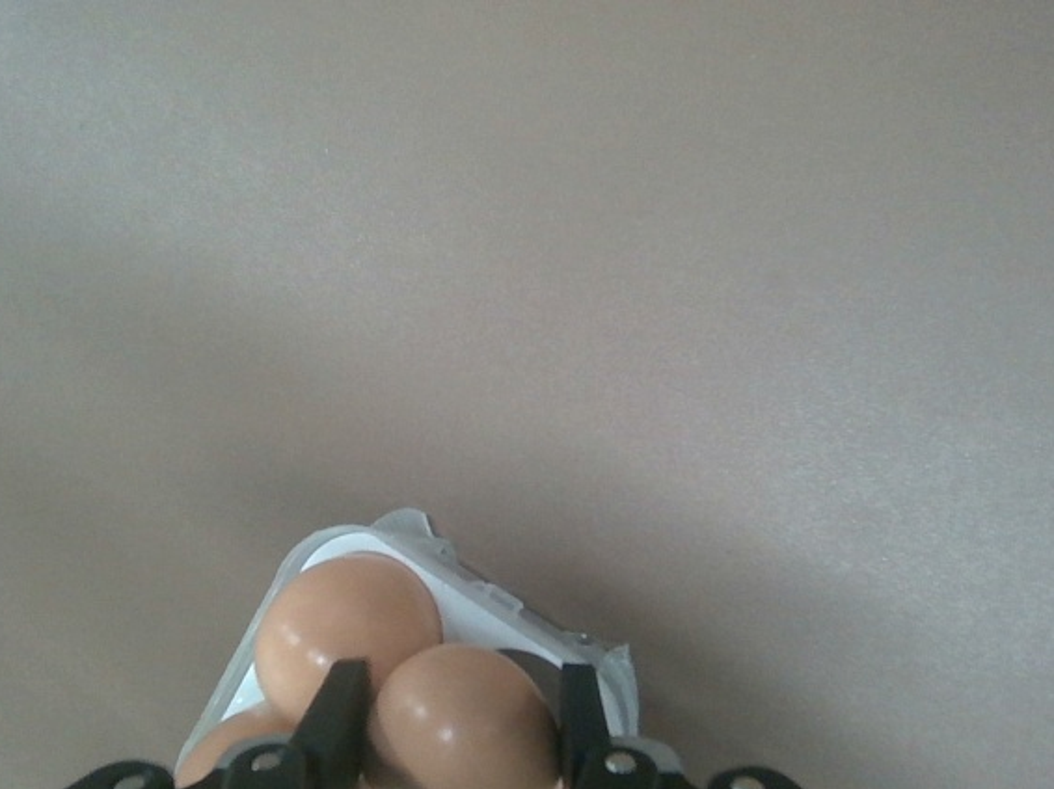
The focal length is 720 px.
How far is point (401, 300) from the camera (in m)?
0.232
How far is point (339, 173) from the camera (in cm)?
24.6
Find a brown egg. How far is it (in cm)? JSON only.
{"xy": [354, 605], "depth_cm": 16.1}
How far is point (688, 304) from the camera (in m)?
0.205
